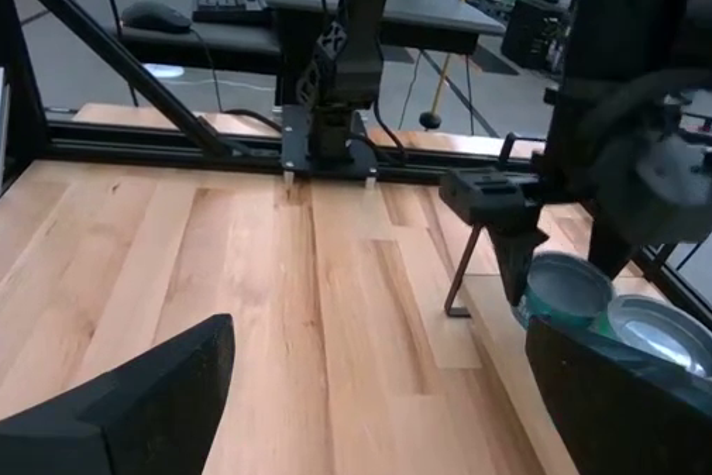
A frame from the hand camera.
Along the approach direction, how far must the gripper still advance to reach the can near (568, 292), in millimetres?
198
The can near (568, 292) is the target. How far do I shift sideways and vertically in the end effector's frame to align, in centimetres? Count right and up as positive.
[14.7, -8.5]
